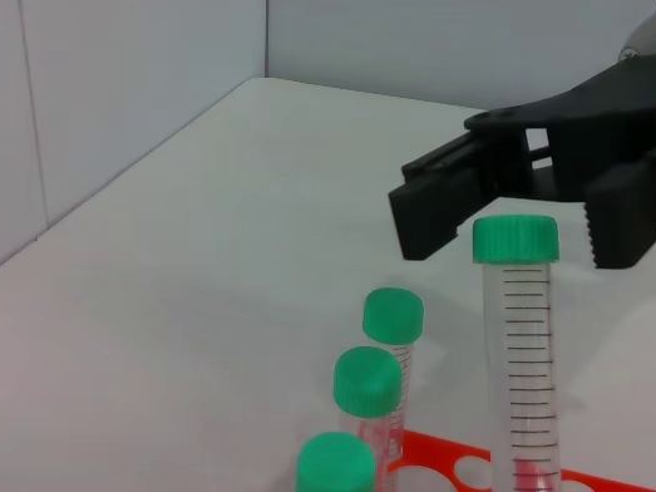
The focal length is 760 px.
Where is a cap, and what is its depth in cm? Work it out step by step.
Location: (368, 375)
Edge pixels: (367, 348), (367, 417)
Span in pixels = 417 − 348 = 69 px
Actual span ≈ 2.1 cm
Distance = focal length × actual span ÷ span in pixels = 760 × 2.1 ÷ 69 = 23.1 cm
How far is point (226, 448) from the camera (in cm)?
35.7
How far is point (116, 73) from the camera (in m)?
0.548
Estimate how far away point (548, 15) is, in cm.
72.6
